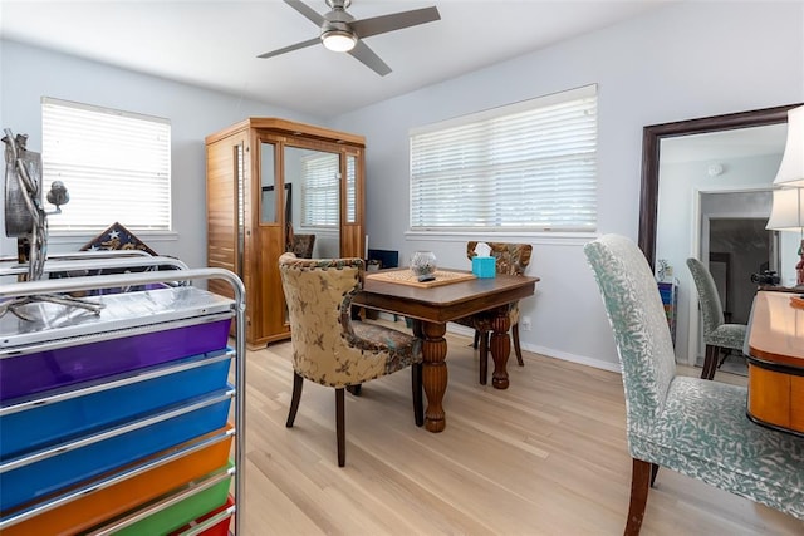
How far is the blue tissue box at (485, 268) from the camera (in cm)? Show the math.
Opposite edges: (471, 267), (496, 267)
Actual size ≈ 16.8 cm
Size in the image = 496 - 471 = 25 px
Focal length ≈ 390 px
Distance from the camera = focal length · actual size / size in the image = 390 · 16.8 / 25 = 262.1 cm
